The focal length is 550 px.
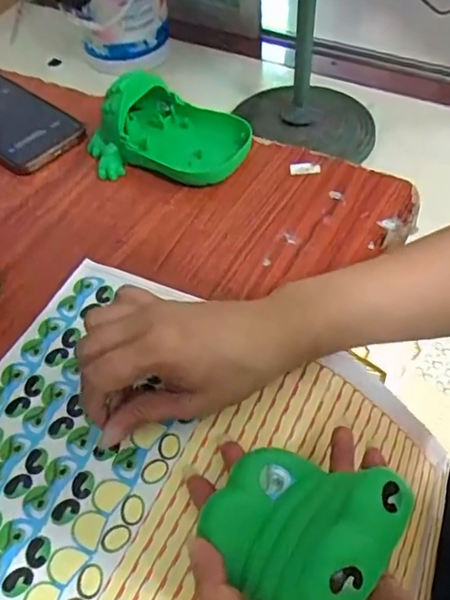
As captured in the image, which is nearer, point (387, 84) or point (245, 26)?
point (387, 84)

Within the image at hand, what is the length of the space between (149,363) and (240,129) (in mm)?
276

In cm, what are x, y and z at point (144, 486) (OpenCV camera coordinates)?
(-4.6, 10.5, 30.3)

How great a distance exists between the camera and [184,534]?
0.282 m

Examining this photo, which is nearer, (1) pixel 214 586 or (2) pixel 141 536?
(1) pixel 214 586

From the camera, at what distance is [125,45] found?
5.081ft

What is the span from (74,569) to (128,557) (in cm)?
2.8

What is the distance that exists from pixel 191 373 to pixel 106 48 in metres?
1.521

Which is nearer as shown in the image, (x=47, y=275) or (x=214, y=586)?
(x=214, y=586)

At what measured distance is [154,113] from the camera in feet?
1.707

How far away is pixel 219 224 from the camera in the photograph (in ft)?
1.408

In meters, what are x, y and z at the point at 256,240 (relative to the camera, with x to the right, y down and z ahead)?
(0.024, -0.045, 0.416)

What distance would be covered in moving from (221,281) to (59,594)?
22.2 cm

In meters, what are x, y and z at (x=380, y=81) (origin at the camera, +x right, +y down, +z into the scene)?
(0.446, -0.625, 1.594)

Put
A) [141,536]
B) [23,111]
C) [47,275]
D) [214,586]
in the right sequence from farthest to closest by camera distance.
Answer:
[23,111] → [47,275] → [141,536] → [214,586]

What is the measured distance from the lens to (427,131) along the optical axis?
1445 millimetres

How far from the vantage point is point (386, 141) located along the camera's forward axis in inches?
58.32

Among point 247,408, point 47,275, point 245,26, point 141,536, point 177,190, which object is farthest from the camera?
point 245,26

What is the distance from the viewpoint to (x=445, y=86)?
1.521 m

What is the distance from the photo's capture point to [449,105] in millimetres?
1460

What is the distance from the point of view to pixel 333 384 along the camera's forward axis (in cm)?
33.9

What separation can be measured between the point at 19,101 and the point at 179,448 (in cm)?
41.8

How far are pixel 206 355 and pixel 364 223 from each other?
0.200 m
